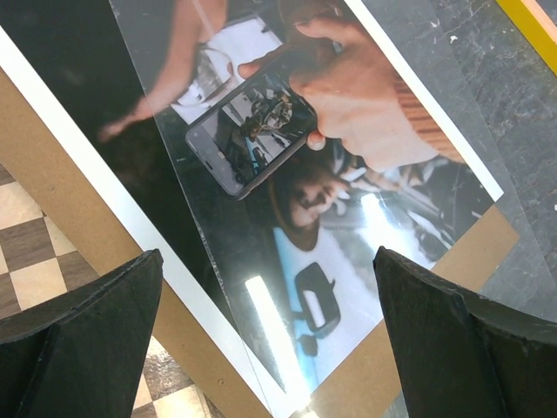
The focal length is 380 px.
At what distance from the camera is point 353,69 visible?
347 millimetres

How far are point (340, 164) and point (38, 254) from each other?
0.240 m

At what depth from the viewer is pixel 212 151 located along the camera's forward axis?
0.968 ft

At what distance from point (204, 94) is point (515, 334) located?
279 mm

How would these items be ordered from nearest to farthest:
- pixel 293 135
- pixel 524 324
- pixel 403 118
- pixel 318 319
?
pixel 524 324
pixel 318 319
pixel 293 135
pixel 403 118

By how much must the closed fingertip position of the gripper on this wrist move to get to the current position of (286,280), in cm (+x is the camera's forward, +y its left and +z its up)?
(14.5, -1.0, -3.7)

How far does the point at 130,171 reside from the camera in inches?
10.81

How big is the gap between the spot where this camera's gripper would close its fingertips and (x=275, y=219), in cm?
15.1

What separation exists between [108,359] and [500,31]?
18.66 inches

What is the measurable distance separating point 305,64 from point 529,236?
0.277m

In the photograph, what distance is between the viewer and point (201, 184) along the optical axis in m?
0.288

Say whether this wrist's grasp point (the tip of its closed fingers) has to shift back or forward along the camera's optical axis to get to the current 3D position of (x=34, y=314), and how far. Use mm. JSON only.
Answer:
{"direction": "back", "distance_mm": 65}

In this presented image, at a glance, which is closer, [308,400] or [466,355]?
[466,355]

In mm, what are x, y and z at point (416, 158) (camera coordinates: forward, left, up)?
(349, -127, 47)

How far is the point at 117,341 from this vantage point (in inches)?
4.09

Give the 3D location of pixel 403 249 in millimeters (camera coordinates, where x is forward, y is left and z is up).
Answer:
(328, -108, -35)

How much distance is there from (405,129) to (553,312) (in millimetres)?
233

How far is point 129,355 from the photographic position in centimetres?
11.3

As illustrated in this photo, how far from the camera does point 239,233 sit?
0.290 metres

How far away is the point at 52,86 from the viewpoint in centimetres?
26.9

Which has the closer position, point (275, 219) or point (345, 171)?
point (275, 219)

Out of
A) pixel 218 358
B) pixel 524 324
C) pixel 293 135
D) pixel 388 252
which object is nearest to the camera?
pixel 524 324

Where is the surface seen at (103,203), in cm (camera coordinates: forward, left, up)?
(26.6, 12.5, 0.4)

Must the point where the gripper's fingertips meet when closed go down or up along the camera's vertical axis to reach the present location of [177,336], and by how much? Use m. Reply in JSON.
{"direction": "down", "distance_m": 0.072}

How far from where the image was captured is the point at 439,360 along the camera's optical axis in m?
0.094

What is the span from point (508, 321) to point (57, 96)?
0.987ft

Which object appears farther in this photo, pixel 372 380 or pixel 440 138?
pixel 440 138
